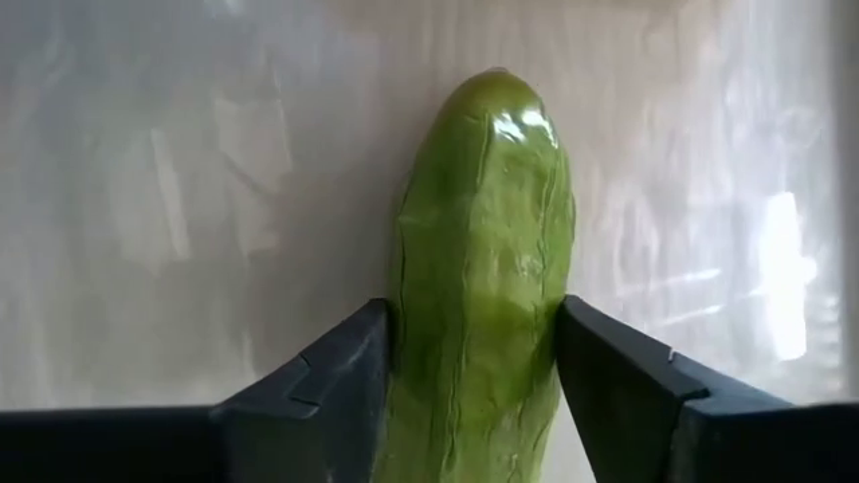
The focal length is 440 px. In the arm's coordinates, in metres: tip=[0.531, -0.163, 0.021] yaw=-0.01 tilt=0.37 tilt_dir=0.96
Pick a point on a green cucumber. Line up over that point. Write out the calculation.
Green cucumber: pixel (478, 242)
Where the gripper would land: (478, 317)
Gap right in the image ~ -0.006 m
Gap up in the image ~ 0.020 m
Image right, in the arm's axes = (cos(yaw), sin(yaw)) = (cos(-0.01), sin(-0.01)) = (1.000, -0.010)
Image up, in the arm's axes = (-sin(yaw), cos(yaw)) = (0.010, 1.000)
Move = gap right * image right + gap up * image up = -0.006 * (1.000, -0.010) + 0.020 * (0.010, 1.000) = (-0.006, 0.020) m
Target = tip + move = (0.531, -0.163) + (-0.006, 0.020) = (0.525, -0.143) m
Distance to move = sqrt((-0.006)**2 + 0.020**2) = 0.021 m
Lined up to begin with (within 0.02 m)? 0.021 >= 0.02, so no
